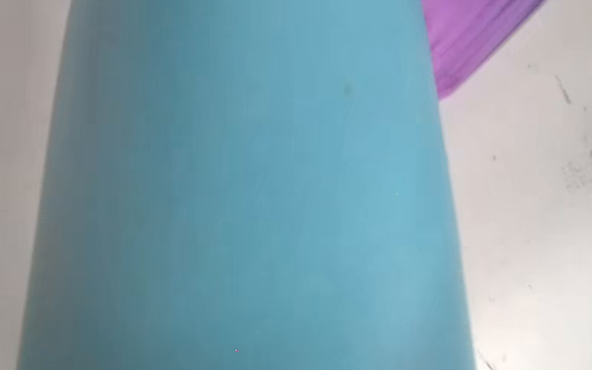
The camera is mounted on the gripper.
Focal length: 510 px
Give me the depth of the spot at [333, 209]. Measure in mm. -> 75 millimeters.
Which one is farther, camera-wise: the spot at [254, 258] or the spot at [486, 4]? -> The spot at [486, 4].
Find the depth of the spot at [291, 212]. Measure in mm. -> 73 millimeters.
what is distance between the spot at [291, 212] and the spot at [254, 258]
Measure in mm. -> 8 millimeters.
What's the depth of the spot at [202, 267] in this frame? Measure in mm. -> 69 millimeters.
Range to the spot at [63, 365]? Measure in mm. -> 68 millimeters.
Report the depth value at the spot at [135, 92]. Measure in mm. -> 80 millimeters.
